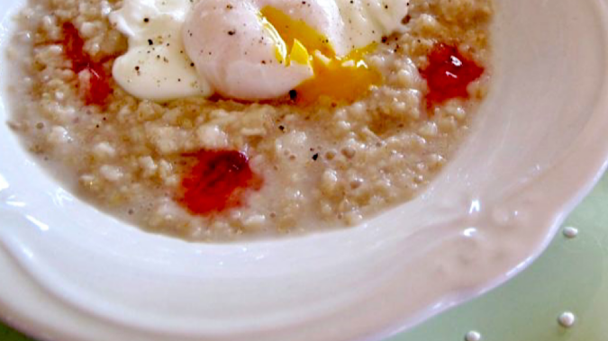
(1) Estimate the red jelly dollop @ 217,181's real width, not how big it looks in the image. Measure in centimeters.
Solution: Roughly 2.4 cm.
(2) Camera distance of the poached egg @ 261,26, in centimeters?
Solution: Roughly 38.8 cm.
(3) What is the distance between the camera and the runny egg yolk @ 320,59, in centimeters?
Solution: Roughly 38.5 cm.
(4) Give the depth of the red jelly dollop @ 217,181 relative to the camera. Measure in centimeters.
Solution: Roughly 35.5 cm.
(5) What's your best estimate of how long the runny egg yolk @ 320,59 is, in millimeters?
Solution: Roughly 46 mm.
